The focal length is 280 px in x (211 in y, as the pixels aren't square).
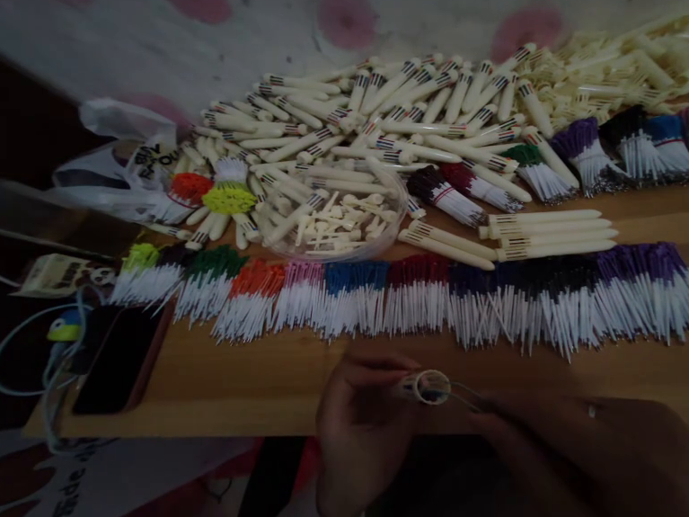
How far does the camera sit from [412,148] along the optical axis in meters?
0.333

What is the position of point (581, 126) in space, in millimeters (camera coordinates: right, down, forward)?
(264, -196, 261)

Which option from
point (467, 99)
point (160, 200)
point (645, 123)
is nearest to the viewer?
point (645, 123)

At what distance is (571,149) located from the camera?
10.87 inches

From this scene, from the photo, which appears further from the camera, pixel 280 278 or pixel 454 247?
pixel 280 278

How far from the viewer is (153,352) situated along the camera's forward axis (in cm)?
40.1

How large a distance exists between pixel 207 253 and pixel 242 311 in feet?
0.448

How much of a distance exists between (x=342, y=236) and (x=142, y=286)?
0.998 feet

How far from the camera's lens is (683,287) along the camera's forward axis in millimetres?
210

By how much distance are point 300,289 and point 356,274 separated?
0.072 meters

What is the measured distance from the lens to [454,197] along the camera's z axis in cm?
30.6

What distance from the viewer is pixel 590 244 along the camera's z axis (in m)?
0.249

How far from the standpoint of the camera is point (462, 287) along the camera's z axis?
0.953ft

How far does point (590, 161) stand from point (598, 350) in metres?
0.259

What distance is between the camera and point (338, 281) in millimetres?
344

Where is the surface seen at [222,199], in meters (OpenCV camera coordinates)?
(-0.152, -0.101, 0.389)

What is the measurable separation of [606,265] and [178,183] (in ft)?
1.795

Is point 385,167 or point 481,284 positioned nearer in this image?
point 481,284

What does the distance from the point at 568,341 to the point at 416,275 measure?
16.1 centimetres

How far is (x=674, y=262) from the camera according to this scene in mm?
218

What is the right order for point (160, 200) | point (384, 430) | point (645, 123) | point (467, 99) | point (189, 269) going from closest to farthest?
point (384, 430) → point (645, 123) → point (467, 99) → point (189, 269) → point (160, 200)

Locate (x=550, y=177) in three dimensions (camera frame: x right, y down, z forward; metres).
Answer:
(0.230, -0.120, 0.274)
